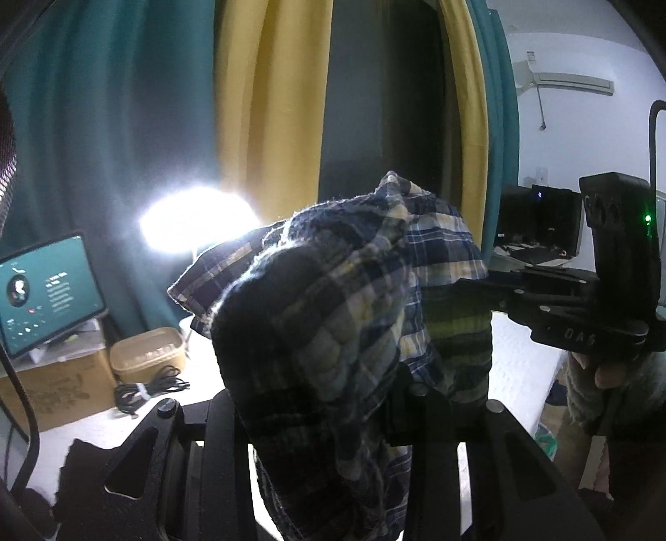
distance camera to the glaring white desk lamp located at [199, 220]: 322 millimetres
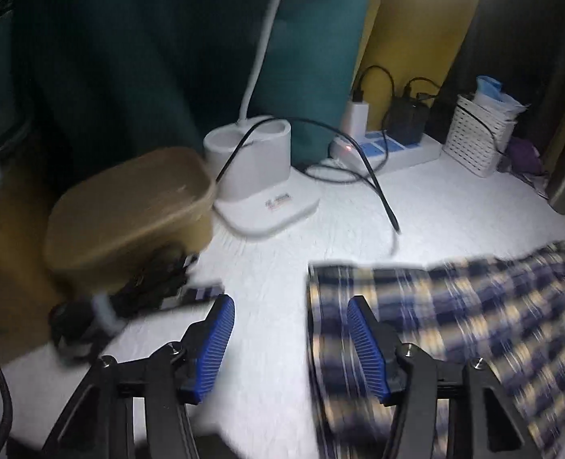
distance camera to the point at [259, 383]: 138 millimetres
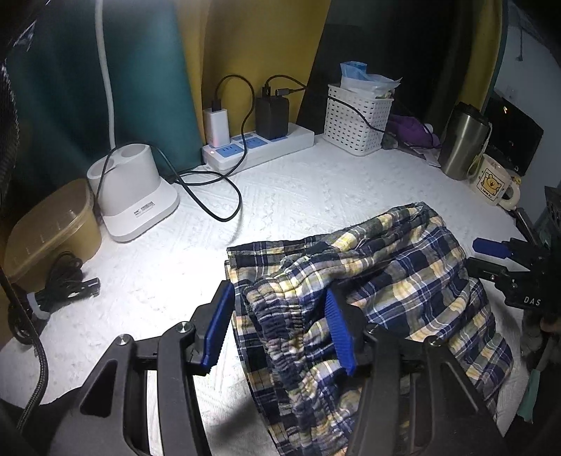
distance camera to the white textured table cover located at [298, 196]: 264 millimetres
